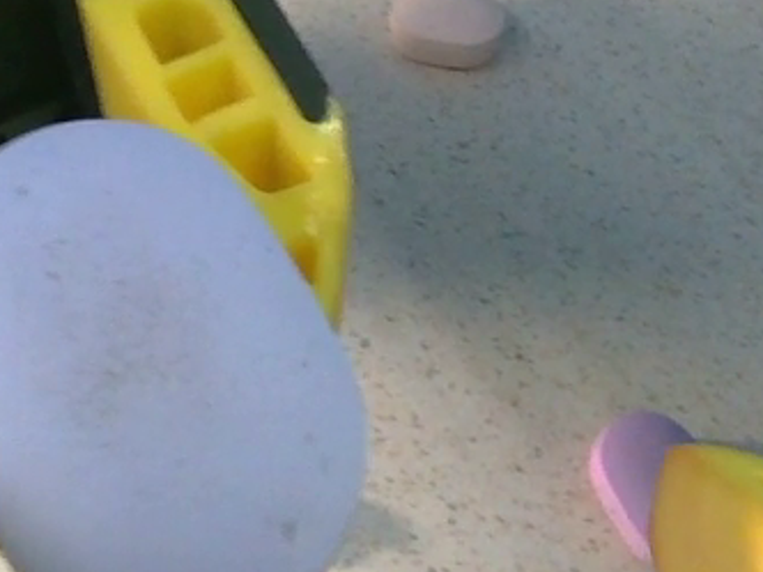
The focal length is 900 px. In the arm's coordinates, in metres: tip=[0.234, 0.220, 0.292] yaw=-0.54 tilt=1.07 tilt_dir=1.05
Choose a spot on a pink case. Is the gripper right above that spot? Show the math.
Pink case: pixel (449, 26)
Spot straight below the gripper: (294, 494)
Error right in the image ≈ 0.076 m
Error up in the image ≈ 0.302 m
Image right, in the arm's axes = (cos(yaw), sin(yaw)) = (cos(-0.54), sin(-0.54)) = (0.858, -0.514)
Image up, in the arm's axes = (-sin(yaw), cos(yaw)) = (0.514, 0.858)
Move = error right * image right + error up * image up = 0.076 * (0.858, -0.514) + 0.302 * (0.514, 0.858) = (0.220, 0.220) m
Goal = tip + move = (0.234, 0.220) + (0.220, 0.220) = (0.454, 0.440) m
Length of the move = sqrt(0.220^2 + 0.220^2) = 0.311 m
Lined up (within 0.02 m)? 0.311 >= 0.02, so no
